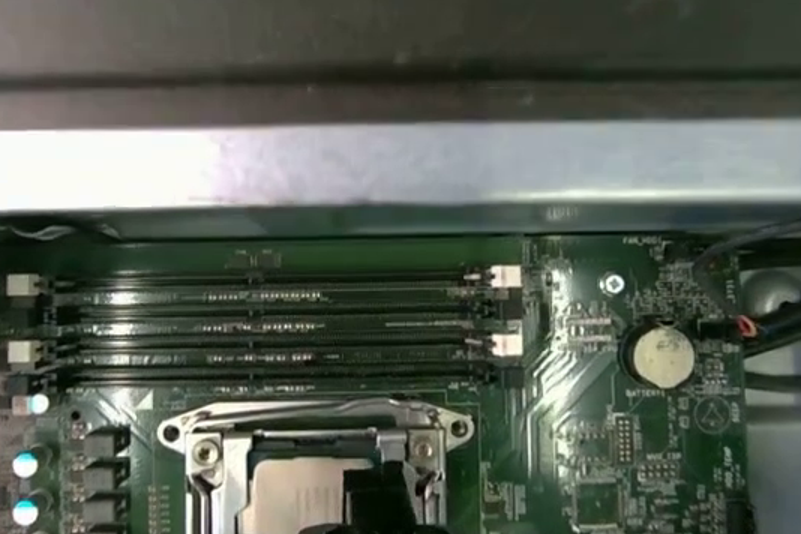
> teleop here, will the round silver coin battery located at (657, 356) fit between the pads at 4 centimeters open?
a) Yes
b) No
a)
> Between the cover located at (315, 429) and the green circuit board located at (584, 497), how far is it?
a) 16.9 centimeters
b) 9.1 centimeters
b)
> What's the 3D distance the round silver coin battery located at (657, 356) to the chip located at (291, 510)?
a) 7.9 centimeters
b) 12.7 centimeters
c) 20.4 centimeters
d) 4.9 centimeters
b)
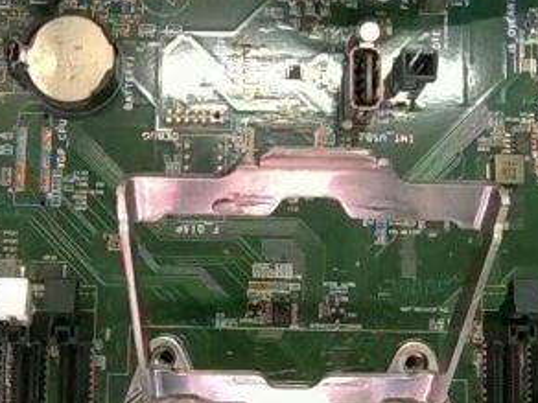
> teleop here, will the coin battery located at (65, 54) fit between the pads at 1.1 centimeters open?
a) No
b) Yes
a)
